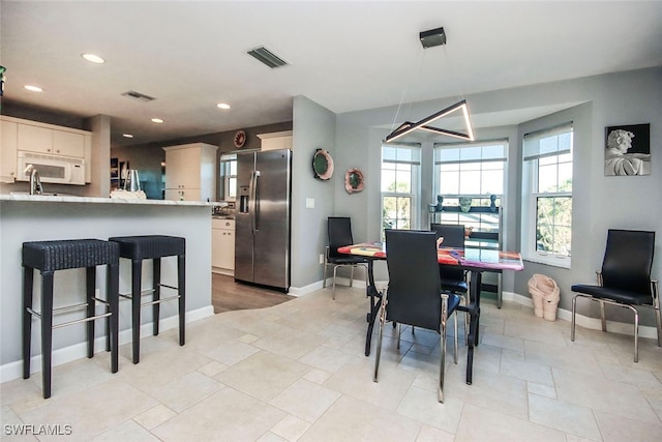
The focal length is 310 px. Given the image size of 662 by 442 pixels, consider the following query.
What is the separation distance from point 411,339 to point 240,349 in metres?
1.40

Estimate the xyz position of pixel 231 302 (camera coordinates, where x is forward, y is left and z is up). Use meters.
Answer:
(3.58, 1.14, -0.93)

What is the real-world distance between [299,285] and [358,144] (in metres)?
2.08

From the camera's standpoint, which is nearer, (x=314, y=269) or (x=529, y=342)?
(x=529, y=342)

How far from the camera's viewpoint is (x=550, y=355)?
2.40 metres

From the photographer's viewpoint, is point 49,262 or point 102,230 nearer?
point 49,262

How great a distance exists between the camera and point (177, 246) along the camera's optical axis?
2352 millimetres

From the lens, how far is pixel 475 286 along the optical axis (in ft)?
7.77

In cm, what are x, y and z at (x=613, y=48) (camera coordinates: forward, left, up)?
(254, -229, 140)

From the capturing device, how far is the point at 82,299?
7.20 ft

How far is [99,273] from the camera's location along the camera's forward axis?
2287 mm

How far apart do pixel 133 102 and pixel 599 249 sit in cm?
570

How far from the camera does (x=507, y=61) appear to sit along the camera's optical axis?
2.84 metres

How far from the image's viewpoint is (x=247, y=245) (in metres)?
4.37

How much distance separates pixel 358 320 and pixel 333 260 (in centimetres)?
100

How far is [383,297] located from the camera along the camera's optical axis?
6.88 feet

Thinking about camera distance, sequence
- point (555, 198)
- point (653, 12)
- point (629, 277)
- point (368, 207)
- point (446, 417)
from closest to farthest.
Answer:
point (446, 417)
point (653, 12)
point (629, 277)
point (555, 198)
point (368, 207)

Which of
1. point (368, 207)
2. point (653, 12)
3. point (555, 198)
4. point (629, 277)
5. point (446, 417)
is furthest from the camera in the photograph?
point (368, 207)

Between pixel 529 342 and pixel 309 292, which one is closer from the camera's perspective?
pixel 529 342

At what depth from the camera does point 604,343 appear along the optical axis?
8.72ft

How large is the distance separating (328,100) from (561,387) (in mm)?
3585

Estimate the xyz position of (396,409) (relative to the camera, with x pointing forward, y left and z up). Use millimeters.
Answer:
(1708, -357, -1022)

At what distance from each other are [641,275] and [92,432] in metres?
3.99
